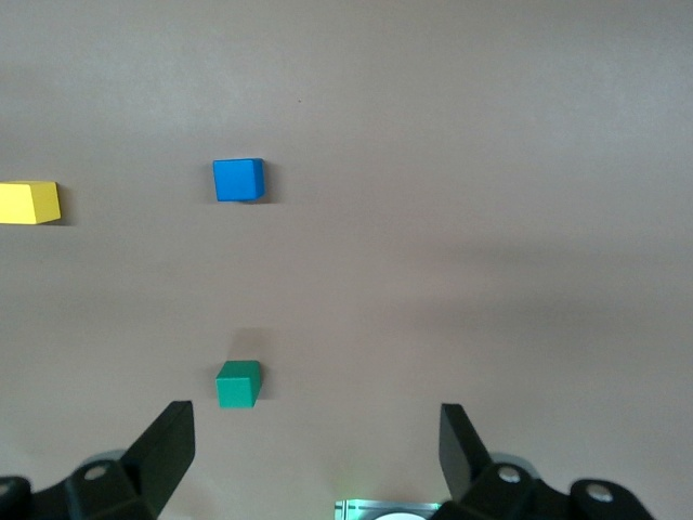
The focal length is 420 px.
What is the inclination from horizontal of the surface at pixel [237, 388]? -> 1°
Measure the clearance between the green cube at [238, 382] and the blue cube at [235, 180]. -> 0.24 m
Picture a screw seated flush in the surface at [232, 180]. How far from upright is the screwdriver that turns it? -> 2°
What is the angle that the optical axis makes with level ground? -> 75°
